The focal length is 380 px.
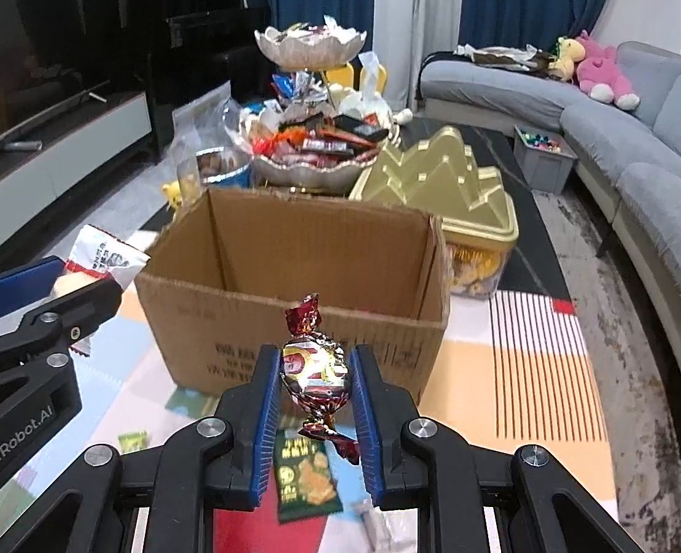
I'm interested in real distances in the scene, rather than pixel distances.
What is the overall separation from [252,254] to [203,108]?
35.6 centimetres

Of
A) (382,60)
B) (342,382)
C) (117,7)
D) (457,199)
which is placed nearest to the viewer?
(342,382)

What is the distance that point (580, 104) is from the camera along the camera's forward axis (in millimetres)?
1444

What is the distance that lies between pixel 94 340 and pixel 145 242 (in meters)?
0.198

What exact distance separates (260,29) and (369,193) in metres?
2.375

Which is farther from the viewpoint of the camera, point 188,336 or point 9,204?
point 9,204

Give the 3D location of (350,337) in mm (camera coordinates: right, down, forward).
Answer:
(7, 40, 244)

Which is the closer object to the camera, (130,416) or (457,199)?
(130,416)

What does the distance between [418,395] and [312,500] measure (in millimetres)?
122

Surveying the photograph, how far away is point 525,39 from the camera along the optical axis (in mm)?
1973

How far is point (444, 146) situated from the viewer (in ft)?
1.293

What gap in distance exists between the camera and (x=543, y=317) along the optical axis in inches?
17.38

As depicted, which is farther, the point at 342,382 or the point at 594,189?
the point at 594,189

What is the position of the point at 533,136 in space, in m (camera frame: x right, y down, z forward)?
(0.959, -0.667, 1.598)

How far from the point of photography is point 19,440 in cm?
6.1

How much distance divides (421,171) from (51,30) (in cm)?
172.1

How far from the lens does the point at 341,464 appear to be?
0.304 metres

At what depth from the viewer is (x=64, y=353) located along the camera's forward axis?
93 mm

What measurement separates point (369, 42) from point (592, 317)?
214.1cm

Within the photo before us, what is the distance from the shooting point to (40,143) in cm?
96.0

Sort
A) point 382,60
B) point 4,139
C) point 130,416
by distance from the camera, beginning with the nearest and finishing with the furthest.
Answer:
point 130,416 → point 4,139 → point 382,60

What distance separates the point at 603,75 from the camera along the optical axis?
1.562 m

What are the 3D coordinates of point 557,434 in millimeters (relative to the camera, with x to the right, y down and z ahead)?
(224, 164, 319)
